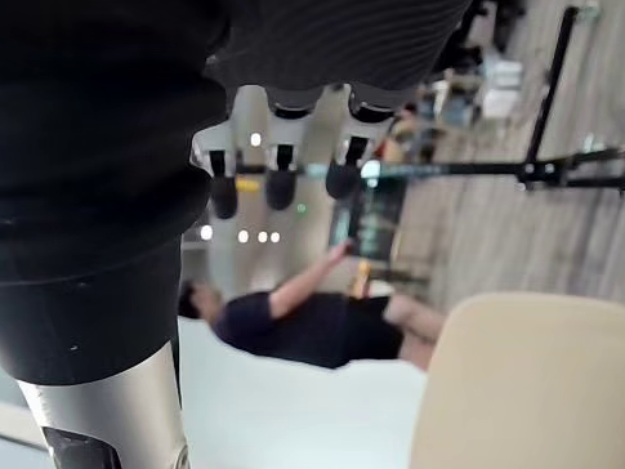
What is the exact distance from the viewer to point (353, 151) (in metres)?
0.168

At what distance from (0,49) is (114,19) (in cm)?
1.1

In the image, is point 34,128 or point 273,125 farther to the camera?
point 273,125

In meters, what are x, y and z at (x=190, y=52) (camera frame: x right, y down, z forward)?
(-0.016, -0.024, 0.052)

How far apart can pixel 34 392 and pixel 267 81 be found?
0.069 metres

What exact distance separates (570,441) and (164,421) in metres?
0.455

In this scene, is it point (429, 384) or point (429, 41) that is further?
point (429, 384)

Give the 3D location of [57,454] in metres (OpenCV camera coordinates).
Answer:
(-0.042, 0.036, 0.058)

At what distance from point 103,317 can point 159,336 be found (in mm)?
10

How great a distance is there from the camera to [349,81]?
86mm

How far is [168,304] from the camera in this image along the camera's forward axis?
0.061 metres

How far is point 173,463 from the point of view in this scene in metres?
0.068

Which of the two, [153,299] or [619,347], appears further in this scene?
[619,347]

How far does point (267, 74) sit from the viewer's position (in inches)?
3.01

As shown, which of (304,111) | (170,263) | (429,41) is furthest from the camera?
(304,111)

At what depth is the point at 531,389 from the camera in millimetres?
403

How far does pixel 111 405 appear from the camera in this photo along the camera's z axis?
0.188ft

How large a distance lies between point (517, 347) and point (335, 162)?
343 mm

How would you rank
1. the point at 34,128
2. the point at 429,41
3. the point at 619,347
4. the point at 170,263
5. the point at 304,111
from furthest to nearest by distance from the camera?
1. the point at 619,347
2. the point at 304,111
3. the point at 429,41
4. the point at 170,263
5. the point at 34,128

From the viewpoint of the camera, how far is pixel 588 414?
38.3cm

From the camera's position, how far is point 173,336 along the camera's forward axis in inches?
2.54

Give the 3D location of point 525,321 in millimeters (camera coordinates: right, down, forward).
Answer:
(218, 91, 415)

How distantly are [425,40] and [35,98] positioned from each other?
0.068 metres
